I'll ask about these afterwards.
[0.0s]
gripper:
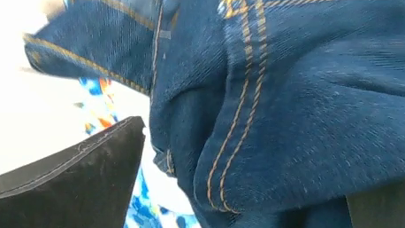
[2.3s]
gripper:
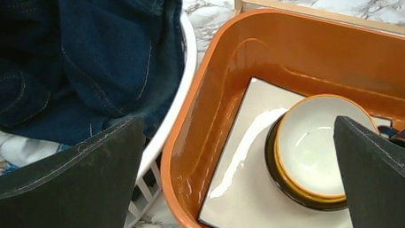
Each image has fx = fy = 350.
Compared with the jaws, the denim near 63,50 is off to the left.
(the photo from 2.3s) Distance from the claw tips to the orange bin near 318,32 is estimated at 31 cm.
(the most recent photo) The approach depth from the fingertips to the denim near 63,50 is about 17 cm.
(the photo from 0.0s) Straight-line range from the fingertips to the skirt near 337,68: 6 cm.
